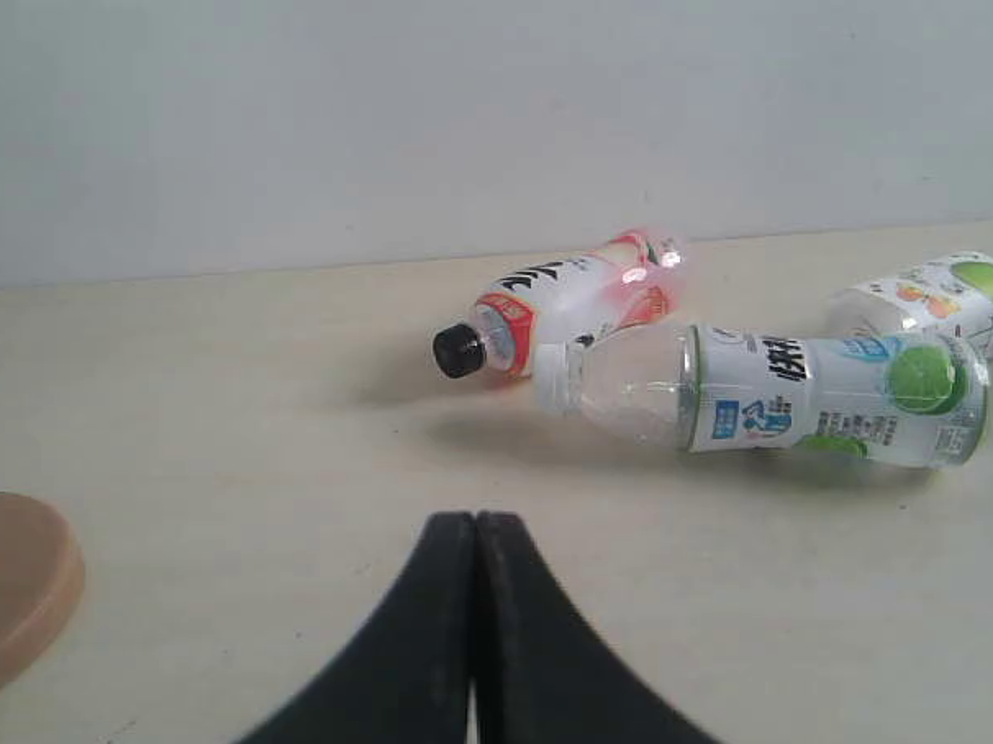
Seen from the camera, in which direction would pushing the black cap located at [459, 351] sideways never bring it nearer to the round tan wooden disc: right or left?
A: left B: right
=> B
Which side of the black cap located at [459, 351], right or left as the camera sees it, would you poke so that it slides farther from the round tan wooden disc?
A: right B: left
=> B
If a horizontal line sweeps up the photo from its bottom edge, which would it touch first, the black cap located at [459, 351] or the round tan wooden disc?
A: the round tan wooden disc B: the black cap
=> A
